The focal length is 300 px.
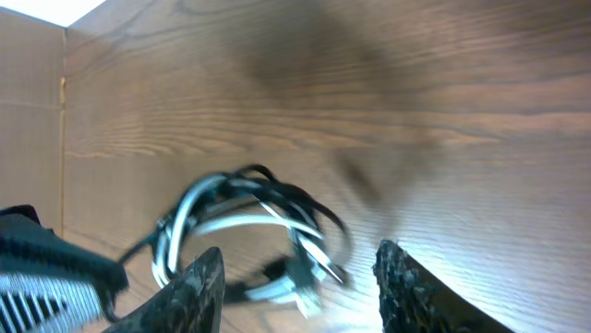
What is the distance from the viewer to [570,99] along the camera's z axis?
22.2 cm

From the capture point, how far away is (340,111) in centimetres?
33.1

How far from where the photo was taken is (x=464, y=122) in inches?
10.30

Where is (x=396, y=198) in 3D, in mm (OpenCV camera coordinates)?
(103, 33, 296)

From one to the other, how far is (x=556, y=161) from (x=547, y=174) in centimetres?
1.1

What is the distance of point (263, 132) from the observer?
39.5 cm

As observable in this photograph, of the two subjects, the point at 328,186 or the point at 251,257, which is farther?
the point at 251,257

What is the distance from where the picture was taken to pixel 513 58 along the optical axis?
242 millimetres

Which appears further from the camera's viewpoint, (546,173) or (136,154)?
(136,154)

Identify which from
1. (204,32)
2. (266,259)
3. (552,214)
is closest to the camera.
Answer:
(552,214)

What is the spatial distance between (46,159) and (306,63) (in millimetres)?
791

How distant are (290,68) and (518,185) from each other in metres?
0.264

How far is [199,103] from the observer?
1.544ft

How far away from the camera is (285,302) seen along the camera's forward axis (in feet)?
1.224

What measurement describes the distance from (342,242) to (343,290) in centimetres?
5.3

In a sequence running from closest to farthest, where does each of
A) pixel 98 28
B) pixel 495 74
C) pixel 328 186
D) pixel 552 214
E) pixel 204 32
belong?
pixel 552 214, pixel 495 74, pixel 328 186, pixel 204 32, pixel 98 28

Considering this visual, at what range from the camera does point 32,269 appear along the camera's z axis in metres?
0.128

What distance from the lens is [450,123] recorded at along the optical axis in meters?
0.268

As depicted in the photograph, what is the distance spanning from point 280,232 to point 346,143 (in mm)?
141

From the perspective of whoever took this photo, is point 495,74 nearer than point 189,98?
Yes

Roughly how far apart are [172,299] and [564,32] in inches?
12.17

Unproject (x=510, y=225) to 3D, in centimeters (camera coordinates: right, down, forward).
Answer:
(17.8, 4.9, 24.3)

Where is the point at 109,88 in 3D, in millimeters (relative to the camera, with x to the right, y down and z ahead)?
(-399, -167, 647)
